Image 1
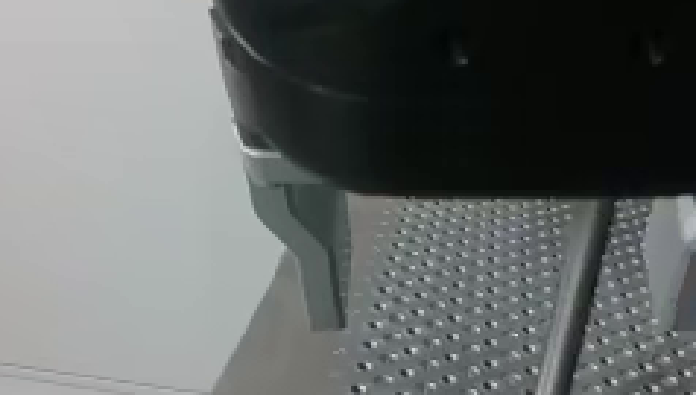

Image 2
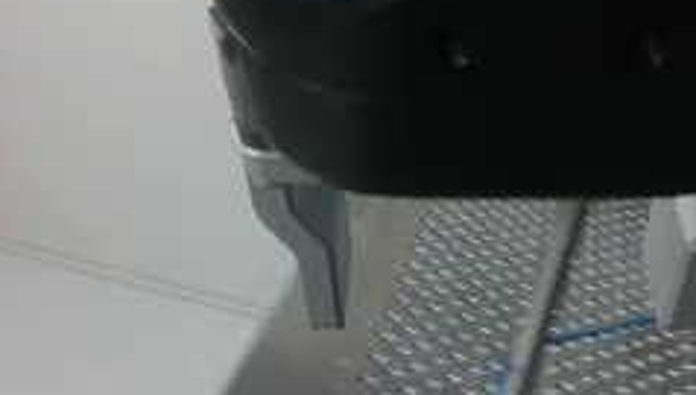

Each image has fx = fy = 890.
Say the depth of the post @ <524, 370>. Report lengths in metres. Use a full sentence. The depth of the post @ <524, 370> is 0.37m.
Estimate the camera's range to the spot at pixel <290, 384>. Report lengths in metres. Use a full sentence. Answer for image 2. From the lens, the spot at pixel <290, 384> is about 0.43m away.
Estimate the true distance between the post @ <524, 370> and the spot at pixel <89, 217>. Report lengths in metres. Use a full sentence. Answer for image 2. The post @ <524, 370> and the spot at pixel <89, 217> are 1.33m apart.
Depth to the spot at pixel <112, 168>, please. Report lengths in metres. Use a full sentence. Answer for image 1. The camera's distance to the spot at pixel <112, 168> comes out to 1.33m.
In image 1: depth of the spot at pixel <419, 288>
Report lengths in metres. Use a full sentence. The camera is separated from the spot at pixel <419, 288> by 0.50m.
